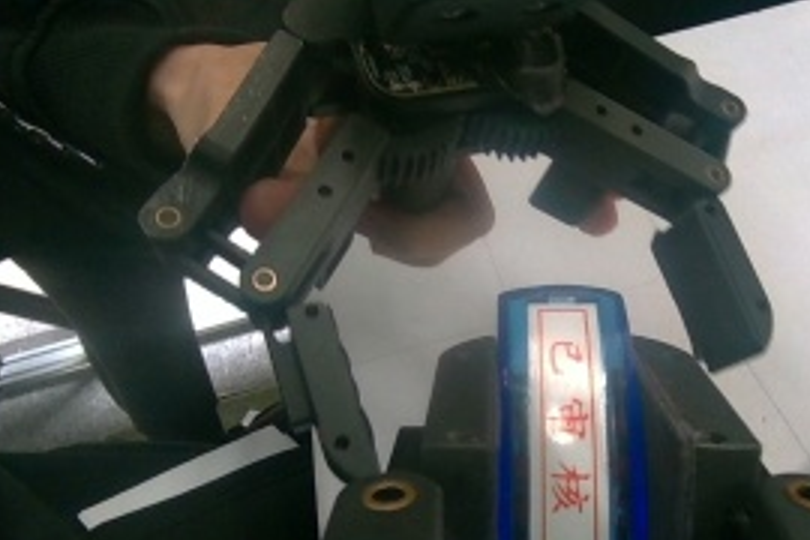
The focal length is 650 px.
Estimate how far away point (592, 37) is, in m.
0.169
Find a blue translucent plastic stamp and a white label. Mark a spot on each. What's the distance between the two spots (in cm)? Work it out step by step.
Blue translucent plastic stamp: at (571, 439), depth: about 9.0 cm
White label: at (568, 367), depth: about 9.4 cm
Gap across the image: about 1.0 cm
Depth gap = 9.4 - 9.0 = 0.4 cm
Straight-line distance = sqrt(gap across the image^2 + depth gap^2) = sqrt(1.0^2 + 0.4^2) = 1.1 cm
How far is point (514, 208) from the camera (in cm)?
38.9
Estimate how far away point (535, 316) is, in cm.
10.0
